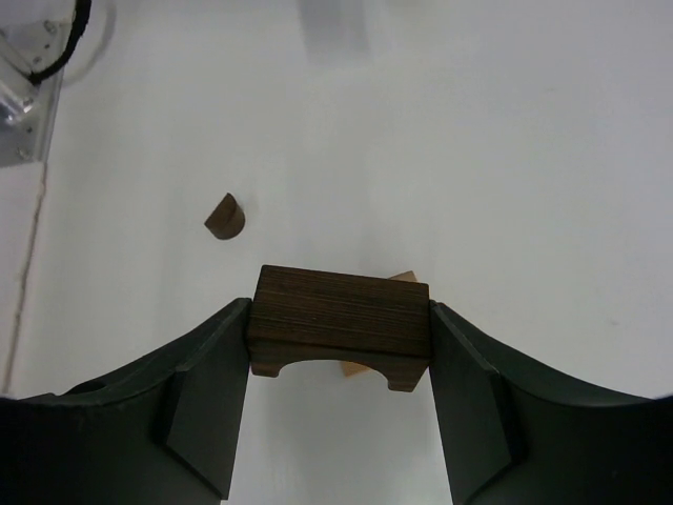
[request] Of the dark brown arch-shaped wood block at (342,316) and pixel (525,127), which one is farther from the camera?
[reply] Probably pixel (525,127).
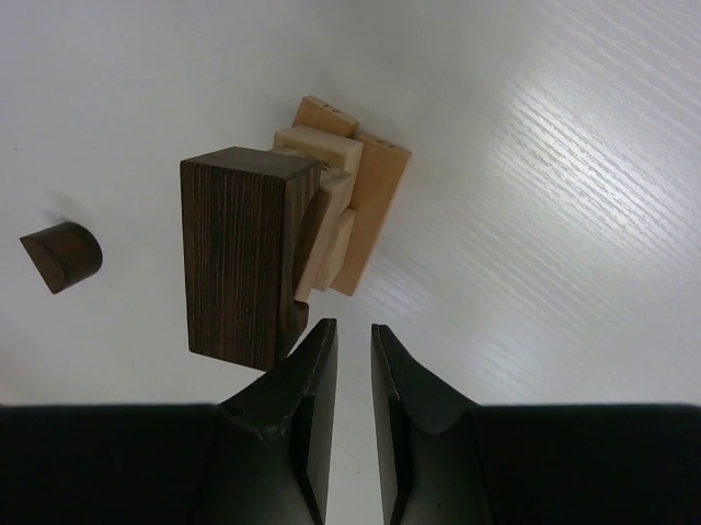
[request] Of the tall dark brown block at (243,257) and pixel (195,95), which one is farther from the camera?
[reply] Probably pixel (195,95).
